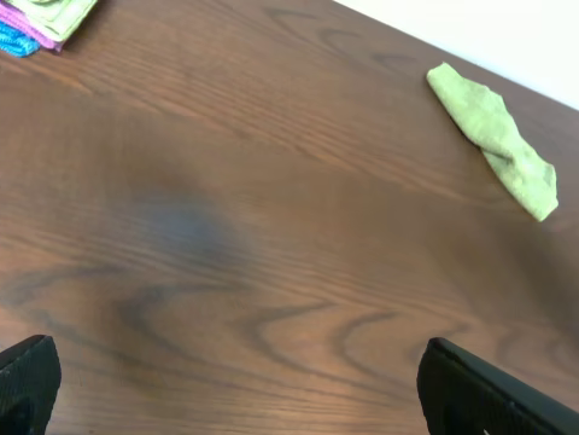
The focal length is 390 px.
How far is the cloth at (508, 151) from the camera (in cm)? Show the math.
Real span ≈ 30.0 cm
Edge pixels: (443, 63), (552, 209)
Apparent span = √((552 - 443)² + (209 - 63)²) = 182 px
Depth = focal length × real span / apparent span = 390 × 30.0 / 182 = 64.3 cm
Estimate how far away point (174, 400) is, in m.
0.317
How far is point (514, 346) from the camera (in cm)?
48.6
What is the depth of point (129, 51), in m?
0.446
